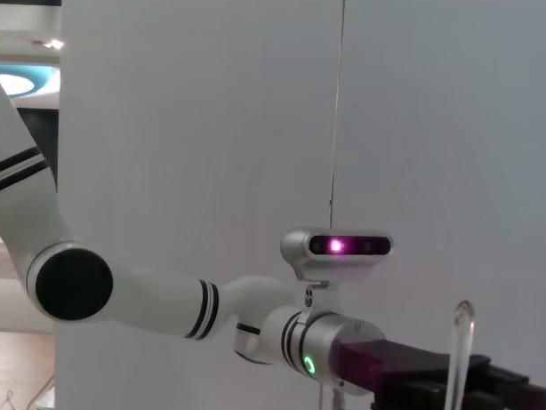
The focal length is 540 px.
[request] Am I right that the spot at <52, 22> is closer to the camera than the spot at <518, 346>, or not?
[A] No
[B] Yes
[reply] A
[request] Not the pixel distance, the real one: how far is the spot at <24, 215> from the spot at <193, 239>?
[A] 30.4 cm
[B] 47.8 cm
[reply] A
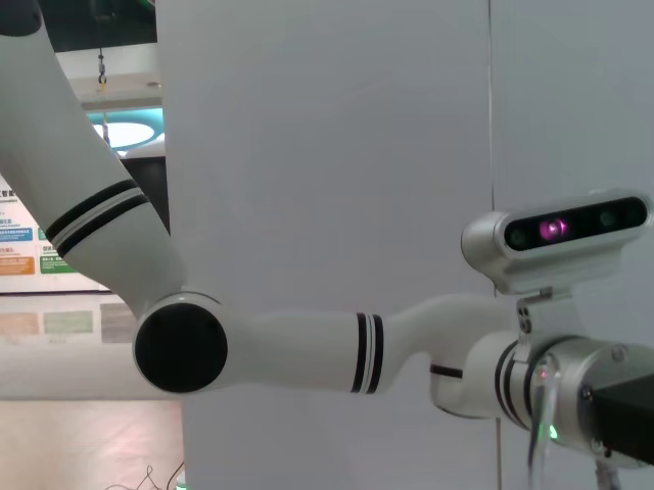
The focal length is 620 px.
[request] Am I right that the spot at <494, 474> is closer to the camera than the spot at <127, 468>, or not?
[A] Yes
[B] No
[reply] A
[request] Not the pixel distance, the real one: how far is the spot at <117, 344> from the spot at <127, 468>?
[A] 155.2 cm
[B] 17.9 cm
[C] 75.5 cm
[D] 36.8 cm
[reply] A
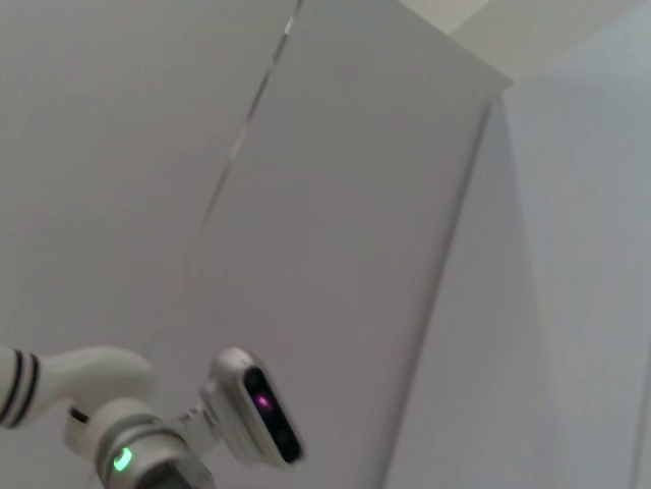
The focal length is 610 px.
[request] Am I right that the spot at <520, 39> is closer to the camera than the spot at <341, 268>, or not?
[A] No
[B] Yes
[reply] A
[request] Not the pixel distance, the real one: how far is the spot at <453, 346> from the spot at <575, 58>?
[A] 82.4 cm
[B] 41.3 cm
[C] 164.4 cm
[reply] B
